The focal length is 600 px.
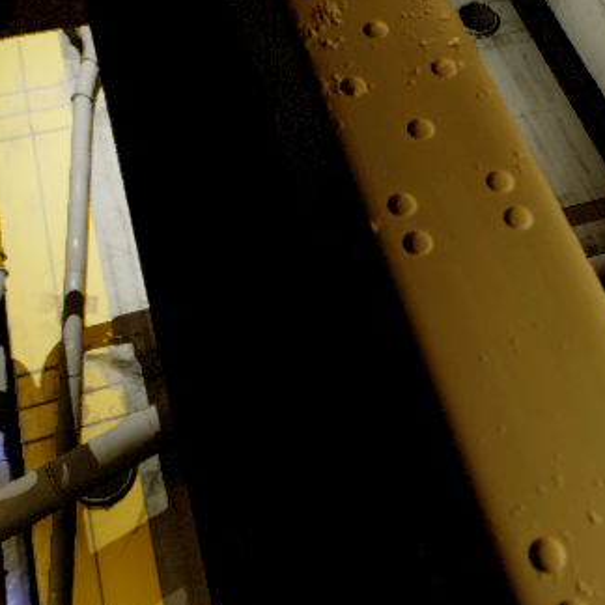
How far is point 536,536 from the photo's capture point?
565mm

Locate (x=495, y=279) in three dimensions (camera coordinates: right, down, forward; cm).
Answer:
(23, -3, 70)

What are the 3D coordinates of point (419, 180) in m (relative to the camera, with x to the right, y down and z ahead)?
(0.15, -0.15, 0.77)

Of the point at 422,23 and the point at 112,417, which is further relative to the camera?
the point at 112,417

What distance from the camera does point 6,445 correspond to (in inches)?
321

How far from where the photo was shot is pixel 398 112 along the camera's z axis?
82cm

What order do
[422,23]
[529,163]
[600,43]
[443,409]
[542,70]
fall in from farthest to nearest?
1. [542,70]
2. [600,43]
3. [422,23]
4. [529,163]
5. [443,409]

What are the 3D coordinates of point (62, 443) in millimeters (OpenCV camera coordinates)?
(-2825, 1719, 7331)

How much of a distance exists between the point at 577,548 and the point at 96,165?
10.1 meters

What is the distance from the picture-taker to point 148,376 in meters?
8.17

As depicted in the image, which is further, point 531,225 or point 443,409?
point 531,225

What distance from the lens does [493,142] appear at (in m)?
0.80

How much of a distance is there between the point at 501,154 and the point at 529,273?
181mm

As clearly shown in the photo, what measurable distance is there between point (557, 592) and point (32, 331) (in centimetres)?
889

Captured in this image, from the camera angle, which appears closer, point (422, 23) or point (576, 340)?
point (576, 340)

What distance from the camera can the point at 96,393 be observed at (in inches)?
319

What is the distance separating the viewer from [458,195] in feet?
2.49

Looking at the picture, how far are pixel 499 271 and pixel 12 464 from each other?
28.4 feet

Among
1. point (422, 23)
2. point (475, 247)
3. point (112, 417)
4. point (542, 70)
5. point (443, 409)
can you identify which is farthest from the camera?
point (542, 70)

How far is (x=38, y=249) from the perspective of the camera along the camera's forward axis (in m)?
9.14

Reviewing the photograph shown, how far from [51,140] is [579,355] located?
418 inches

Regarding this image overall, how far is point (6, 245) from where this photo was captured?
9185mm

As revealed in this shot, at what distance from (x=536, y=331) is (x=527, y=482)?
176 millimetres
